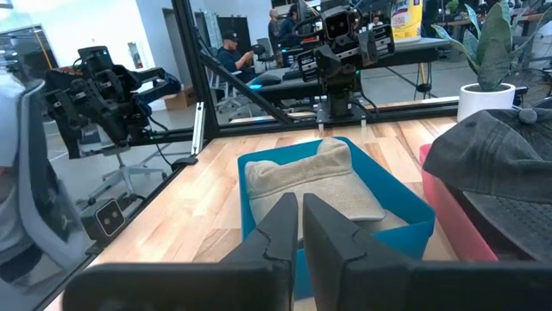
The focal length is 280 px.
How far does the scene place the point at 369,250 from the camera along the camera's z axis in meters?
0.06

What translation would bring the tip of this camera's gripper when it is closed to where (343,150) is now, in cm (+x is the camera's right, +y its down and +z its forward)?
(7.0, -2.6, 22.0)

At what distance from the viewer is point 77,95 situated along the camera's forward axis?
692 mm

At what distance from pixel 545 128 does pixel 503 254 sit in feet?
0.53

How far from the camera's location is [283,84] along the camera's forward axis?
985mm

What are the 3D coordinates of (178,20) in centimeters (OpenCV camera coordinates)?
(-24.3, -34.2, 69.6)

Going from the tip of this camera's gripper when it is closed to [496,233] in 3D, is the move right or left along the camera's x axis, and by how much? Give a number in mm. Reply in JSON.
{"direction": "right", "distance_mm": 192}

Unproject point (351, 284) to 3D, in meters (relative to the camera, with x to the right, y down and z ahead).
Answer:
(0.017, 0.028, 0.061)

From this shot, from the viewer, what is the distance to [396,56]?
953mm

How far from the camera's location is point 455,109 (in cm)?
67.0

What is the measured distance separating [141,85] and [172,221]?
49.5cm

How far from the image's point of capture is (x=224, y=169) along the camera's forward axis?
1.999 feet

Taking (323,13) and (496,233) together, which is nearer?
(496,233)

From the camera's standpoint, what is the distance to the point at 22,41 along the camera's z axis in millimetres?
3544

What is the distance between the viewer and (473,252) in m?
0.26

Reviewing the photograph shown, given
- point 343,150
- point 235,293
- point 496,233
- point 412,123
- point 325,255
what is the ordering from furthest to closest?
point 412,123
point 343,150
point 496,233
point 325,255
point 235,293

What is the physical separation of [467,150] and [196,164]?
0.53 m

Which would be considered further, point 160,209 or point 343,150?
point 160,209

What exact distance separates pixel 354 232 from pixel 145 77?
2.805ft

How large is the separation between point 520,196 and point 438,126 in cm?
41.7

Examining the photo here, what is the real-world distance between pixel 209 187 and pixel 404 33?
91.8 cm

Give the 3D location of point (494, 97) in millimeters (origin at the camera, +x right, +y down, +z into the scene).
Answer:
(435, -118, 548)

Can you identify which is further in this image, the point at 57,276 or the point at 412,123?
the point at 412,123

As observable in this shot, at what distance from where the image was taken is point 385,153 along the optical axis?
21.79 inches

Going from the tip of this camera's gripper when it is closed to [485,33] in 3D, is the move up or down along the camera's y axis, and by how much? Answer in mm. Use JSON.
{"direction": "up", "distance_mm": 247}

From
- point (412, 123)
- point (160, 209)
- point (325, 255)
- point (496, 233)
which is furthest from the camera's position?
point (412, 123)

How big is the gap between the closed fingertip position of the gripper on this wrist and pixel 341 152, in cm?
23.0
